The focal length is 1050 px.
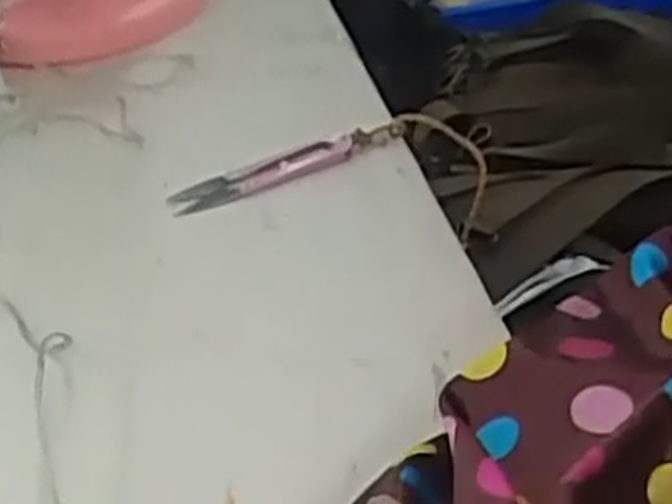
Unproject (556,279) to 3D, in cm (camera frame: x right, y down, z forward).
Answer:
(16.8, 2.1, 80.8)

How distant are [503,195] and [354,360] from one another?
1.496 feet

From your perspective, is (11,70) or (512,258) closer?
(11,70)

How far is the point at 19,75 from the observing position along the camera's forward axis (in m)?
0.672

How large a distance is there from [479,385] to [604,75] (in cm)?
81.0

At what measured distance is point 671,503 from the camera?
29.2cm

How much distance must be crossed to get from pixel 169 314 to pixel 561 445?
8.73 inches

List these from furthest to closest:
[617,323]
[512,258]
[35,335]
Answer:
[512,258], [35,335], [617,323]

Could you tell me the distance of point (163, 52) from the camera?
69.1cm

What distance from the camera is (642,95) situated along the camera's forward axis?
1012mm

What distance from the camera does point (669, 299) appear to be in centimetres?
33.7

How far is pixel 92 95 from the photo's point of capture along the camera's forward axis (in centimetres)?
64.5

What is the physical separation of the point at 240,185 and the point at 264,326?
10.9 centimetres

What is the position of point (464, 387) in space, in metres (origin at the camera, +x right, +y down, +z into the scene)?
(0.041, 0.043, 0.340)

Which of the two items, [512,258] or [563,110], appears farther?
[563,110]

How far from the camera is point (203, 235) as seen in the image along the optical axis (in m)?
0.522

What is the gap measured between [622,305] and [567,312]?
0.018 m

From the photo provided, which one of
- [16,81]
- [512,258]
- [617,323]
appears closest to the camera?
[617,323]

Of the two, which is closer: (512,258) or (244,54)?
(244,54)

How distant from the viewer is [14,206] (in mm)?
506

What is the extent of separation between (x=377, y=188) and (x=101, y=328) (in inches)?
6.24

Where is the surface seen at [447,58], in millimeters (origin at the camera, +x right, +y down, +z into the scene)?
(114, -199, 1079)

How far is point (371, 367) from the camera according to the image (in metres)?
0.437
